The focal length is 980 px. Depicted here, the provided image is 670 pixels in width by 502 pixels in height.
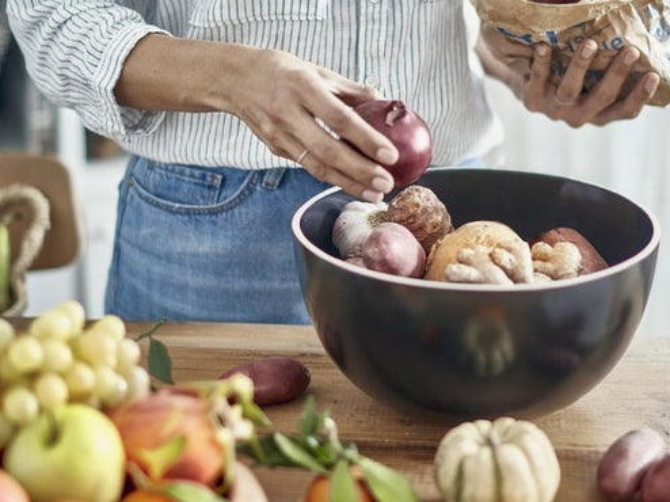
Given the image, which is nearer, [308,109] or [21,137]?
[308,109]

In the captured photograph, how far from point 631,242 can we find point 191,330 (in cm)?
48

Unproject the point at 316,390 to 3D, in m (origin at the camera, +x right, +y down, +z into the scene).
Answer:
(-0.02, 0.13, 0.95)

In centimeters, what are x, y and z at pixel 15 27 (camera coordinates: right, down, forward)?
(-37, -26, 116)

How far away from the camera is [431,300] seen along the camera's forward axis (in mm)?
756

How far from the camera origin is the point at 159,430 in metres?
0.62

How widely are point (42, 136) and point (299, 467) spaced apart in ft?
5.68

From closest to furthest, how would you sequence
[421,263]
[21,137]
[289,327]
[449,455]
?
[449,455]
[421,263]
[289,327]
[21,137]

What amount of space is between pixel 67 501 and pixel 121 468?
41 mm

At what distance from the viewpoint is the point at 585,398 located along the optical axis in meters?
0.93

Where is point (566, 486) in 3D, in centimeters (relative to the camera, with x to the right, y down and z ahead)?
(18, 19, 77)

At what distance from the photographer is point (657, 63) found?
3.63 ft

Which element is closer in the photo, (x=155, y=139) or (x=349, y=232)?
(x=349, y=232)

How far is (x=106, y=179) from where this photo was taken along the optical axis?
245 cm

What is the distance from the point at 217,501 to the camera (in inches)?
23.7

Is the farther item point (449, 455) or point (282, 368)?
point (282, 368)

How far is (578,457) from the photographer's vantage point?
0.81 metres

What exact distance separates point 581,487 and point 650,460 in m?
0.06

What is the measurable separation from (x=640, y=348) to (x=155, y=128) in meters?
0.63

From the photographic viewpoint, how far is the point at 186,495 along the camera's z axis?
0.59 m

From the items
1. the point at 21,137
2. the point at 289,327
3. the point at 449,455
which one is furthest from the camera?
the point at 21,137

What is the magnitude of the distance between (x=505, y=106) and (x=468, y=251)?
147cm

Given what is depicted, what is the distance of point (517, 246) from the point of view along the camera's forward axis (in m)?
0.81
